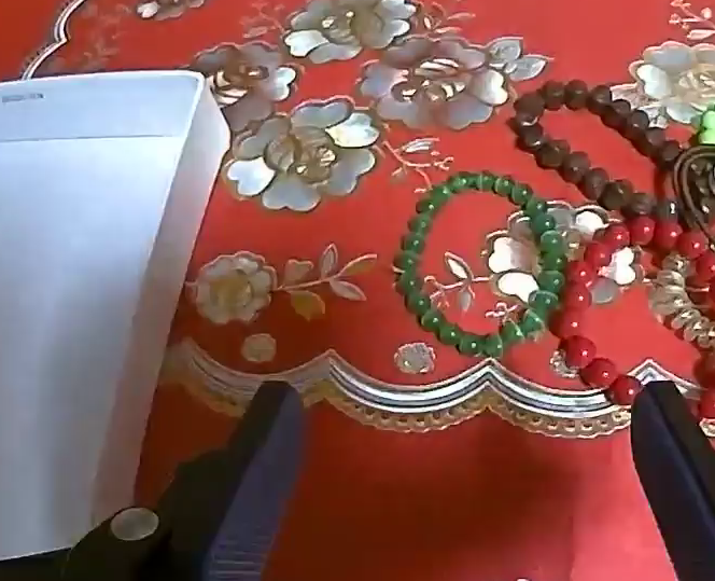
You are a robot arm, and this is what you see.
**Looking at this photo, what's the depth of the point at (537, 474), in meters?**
0.181 m

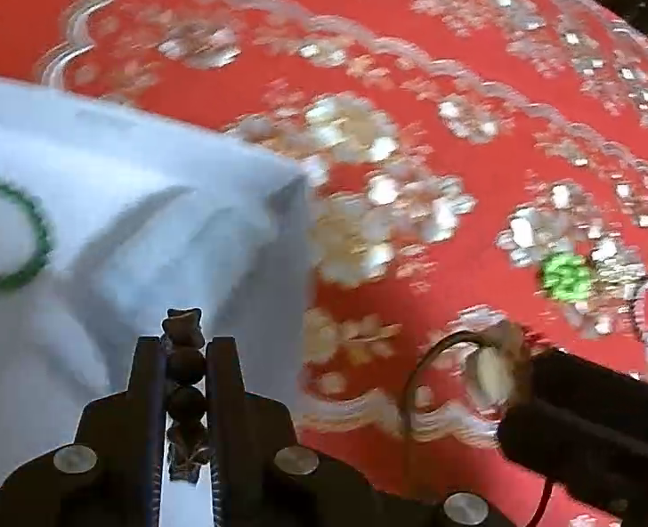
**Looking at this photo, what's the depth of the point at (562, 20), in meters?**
0.551 m

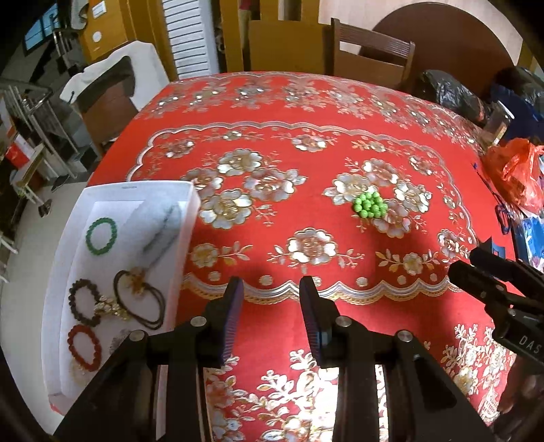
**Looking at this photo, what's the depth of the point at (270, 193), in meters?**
0.248 m

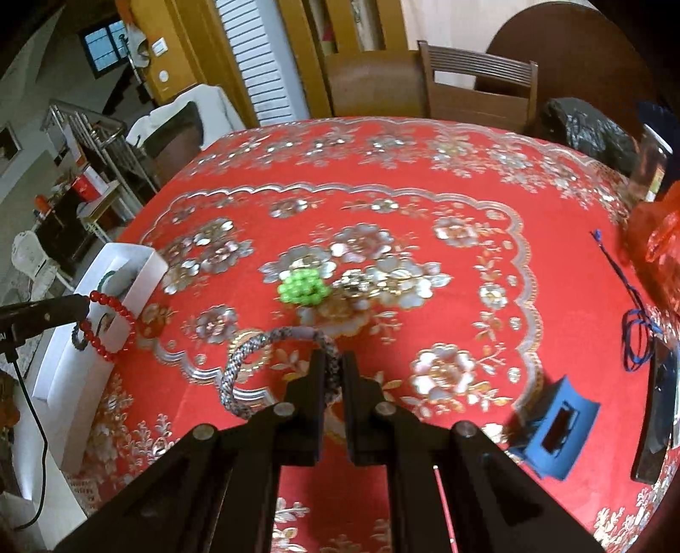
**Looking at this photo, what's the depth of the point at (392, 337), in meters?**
0.194 m

